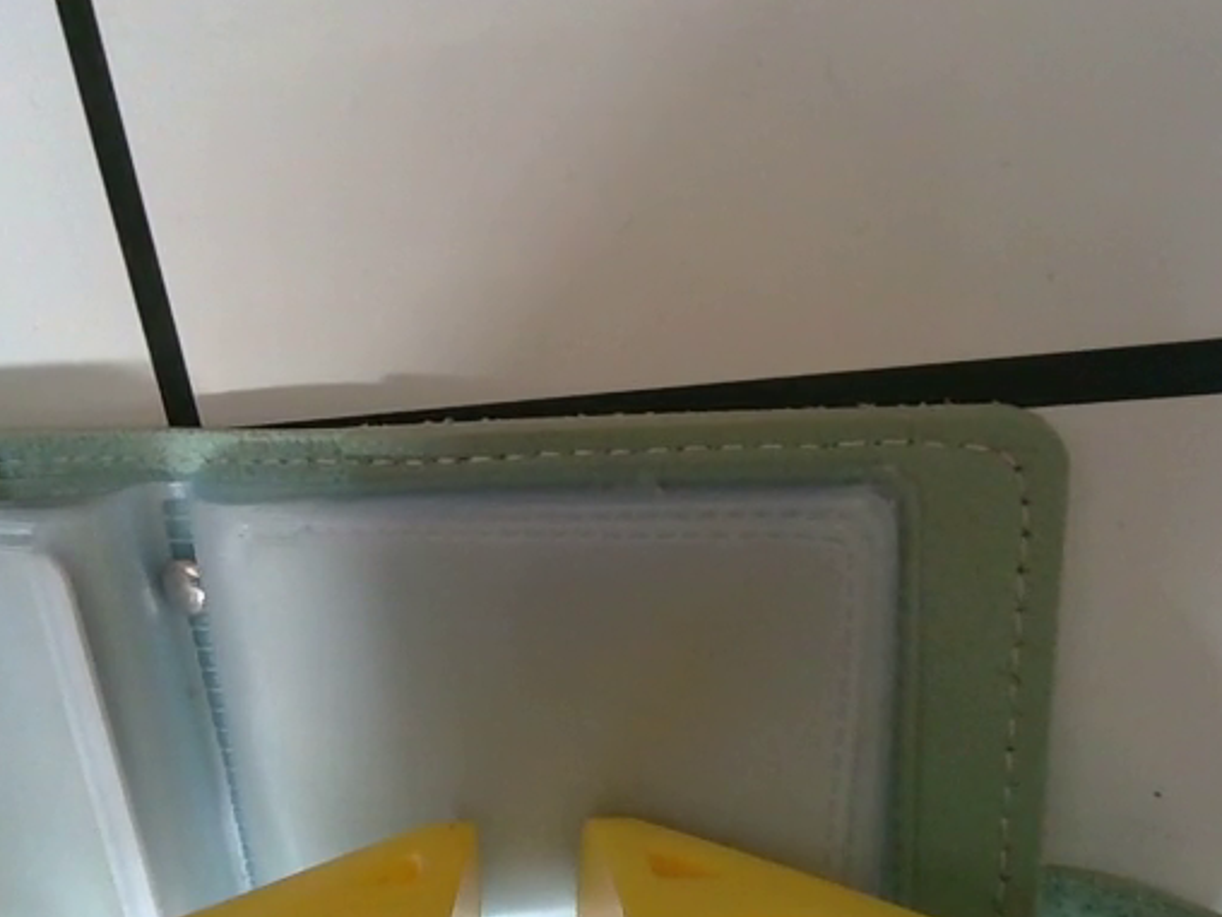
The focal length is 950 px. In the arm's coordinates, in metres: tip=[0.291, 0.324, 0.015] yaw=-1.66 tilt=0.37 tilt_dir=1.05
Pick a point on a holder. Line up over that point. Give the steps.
Holder: pixel (963, 651)
Going straight down, the gripper lands at: (537, 866)
Gap right in the picture: about 0.036 m
Gap up in the picture: about 0.026 m
Picture right, in the arm's axes = (cos(yaw), sin(yaw)) = (cos(-1.66), sin(-1.66)) = (-0.089, -0.996)
Picture up, in the arm's axes = (-sin(yaw), cos(yaw)) = (0.996, -0.089)
Move = gap right * picture right + gap up * picture up = 0.036 * (-0.089, -0.996) + 0.026 * (0.996, -0.089) = (0.023, -0.038) m
New position = tip + move = (0.291, 0.324) + (0.023, -0.038) = (0.314, 0.286) m
Distance to move = sqrt(0.023^2 + (-0.038)^2) = 0.044 m
Lined up to begin with (within 0.02 m)? 0.044 >= 0.02, so no
